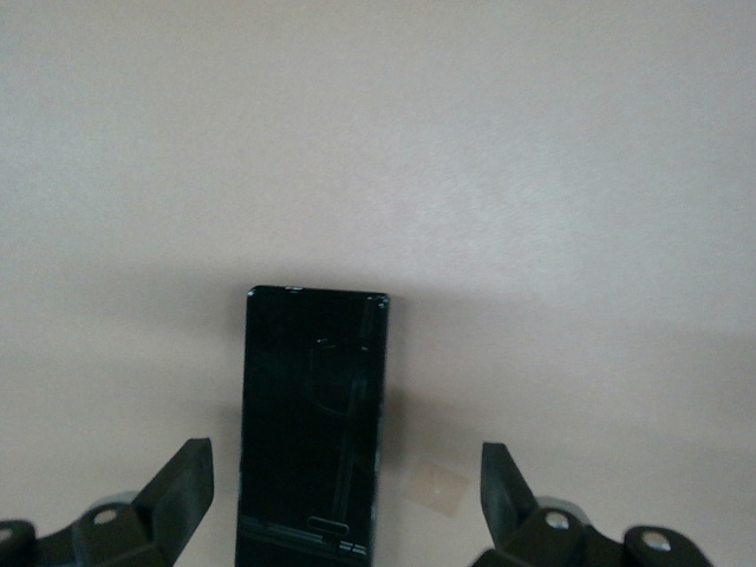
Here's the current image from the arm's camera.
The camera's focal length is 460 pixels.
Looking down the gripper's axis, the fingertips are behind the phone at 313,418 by 0.055 m.
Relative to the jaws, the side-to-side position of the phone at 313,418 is 0.021 m left.
